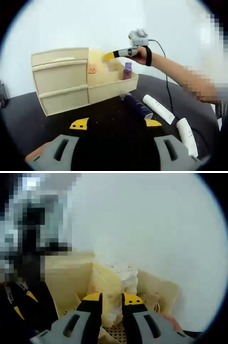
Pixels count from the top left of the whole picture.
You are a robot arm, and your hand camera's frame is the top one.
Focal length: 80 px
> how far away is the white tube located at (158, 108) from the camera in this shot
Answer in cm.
about 17.1 centimeters
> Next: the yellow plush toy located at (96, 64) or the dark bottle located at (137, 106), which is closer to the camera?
the dark bottle
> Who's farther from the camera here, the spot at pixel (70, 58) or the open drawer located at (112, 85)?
the open drawer located at (112, 85)
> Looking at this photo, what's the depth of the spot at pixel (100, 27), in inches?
about 12.5 inches
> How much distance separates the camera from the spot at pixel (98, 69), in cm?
about 29.9 centimeters
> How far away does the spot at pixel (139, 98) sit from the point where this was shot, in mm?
about 249 millimeters
